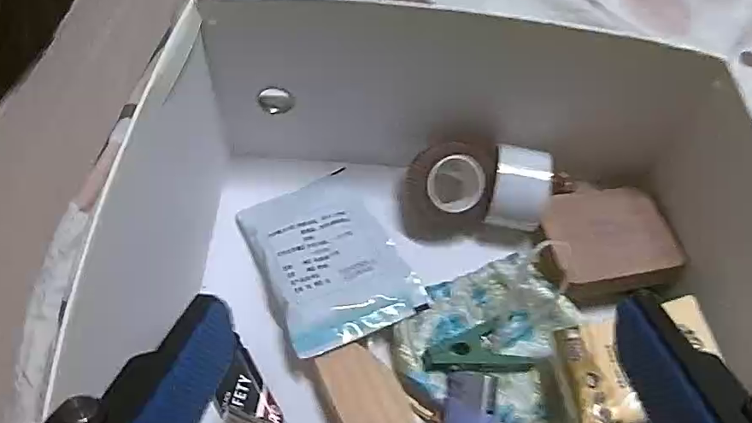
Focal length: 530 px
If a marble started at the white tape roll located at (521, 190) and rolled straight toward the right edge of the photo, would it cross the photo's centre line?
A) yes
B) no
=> B
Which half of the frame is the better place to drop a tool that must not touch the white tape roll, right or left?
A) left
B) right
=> A
